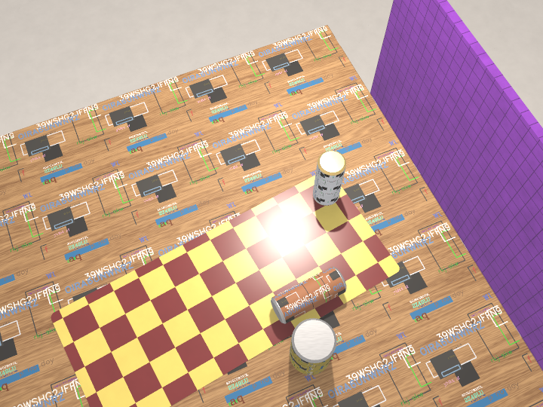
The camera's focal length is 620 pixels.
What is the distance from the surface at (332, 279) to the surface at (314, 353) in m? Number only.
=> 0.160
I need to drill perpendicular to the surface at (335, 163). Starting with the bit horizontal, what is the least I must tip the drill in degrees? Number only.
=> 90
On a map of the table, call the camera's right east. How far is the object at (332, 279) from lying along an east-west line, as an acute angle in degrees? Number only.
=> 28
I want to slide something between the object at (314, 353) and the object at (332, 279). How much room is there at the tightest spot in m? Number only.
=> 0.027
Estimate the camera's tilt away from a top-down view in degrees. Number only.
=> 26
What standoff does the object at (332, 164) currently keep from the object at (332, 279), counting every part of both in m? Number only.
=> 0.139
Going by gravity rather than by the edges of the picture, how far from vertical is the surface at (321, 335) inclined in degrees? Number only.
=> 90
